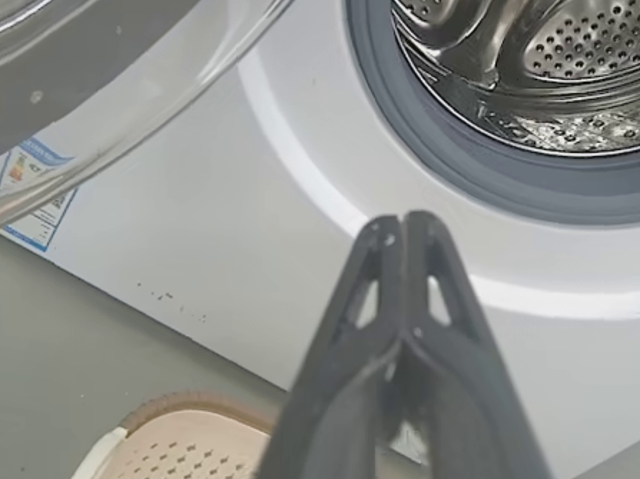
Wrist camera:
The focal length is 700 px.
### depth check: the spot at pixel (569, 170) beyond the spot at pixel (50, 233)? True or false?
False

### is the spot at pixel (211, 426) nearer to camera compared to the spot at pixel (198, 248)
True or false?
True

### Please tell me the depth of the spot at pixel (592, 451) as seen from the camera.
646mm

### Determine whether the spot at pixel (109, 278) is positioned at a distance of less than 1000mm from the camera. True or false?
True

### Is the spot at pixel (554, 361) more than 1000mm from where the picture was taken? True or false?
False

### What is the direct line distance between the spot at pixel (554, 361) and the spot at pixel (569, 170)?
170mm

